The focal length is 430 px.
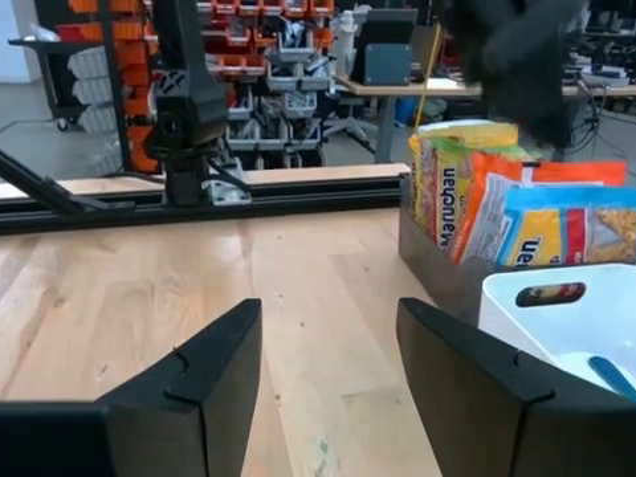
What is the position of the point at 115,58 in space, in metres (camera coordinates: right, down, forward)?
(-1.091, -0.969, 2.232)

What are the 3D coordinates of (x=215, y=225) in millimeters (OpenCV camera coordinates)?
(-133, -16, 543)

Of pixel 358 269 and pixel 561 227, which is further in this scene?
pixel 358 269

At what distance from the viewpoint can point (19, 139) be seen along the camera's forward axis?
3.188m

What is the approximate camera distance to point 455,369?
78 millimetres

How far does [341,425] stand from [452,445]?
22.4cm

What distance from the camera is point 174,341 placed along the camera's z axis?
349mm

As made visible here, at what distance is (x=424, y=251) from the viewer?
440 millimetres

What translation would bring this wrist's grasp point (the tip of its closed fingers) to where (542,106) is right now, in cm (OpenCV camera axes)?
(15.1, -11.0, 19.6)

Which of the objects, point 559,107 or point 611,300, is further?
point 611,300

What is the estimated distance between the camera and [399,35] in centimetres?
204.0

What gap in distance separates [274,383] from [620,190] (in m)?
0.280

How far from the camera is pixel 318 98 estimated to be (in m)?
2.176

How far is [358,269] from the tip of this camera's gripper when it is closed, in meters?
0.358

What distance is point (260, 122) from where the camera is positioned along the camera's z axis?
2.140 meters

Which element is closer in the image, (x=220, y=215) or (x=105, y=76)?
(x=220, y=215)

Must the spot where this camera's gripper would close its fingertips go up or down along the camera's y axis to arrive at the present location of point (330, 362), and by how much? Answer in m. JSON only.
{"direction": "down", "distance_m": 0.078}

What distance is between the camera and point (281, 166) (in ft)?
7.312

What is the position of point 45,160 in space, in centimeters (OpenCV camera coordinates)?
(-185.5, -52.8, 277.9)

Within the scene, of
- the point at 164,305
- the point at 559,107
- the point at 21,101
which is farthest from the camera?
the point at 21,101

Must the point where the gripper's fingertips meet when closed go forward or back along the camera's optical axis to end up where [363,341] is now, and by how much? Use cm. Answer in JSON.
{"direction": "forward", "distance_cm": 25.4}

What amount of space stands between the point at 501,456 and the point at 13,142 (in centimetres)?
394.3

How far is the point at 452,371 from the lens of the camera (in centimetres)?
7.9

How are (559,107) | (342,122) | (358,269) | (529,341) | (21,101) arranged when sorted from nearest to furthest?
(529,341) < (559,107) < (358,269) < (342,122) < (21,101)

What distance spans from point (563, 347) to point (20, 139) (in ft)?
12.794

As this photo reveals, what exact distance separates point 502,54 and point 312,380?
259 mm

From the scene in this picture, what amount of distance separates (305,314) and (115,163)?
252.6 centimetres
